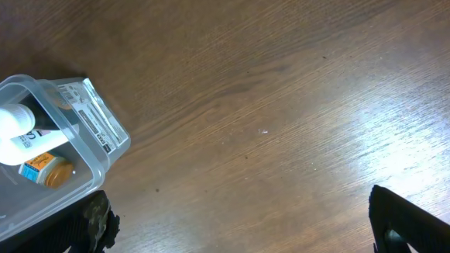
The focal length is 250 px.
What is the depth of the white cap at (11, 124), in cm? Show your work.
True size ≈ 2.9 cm
Endpoints: (6, 105), (15, 136)
Apparent size = √((15 − 6)² + (136 − 105)²) = 32 px
Depth = focal length × true size ÷ apparent size = 250 × 2.9 ÷ 32 = 22.7 cm
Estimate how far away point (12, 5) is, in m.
0.312
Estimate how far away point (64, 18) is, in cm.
31.1
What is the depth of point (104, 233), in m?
0.085
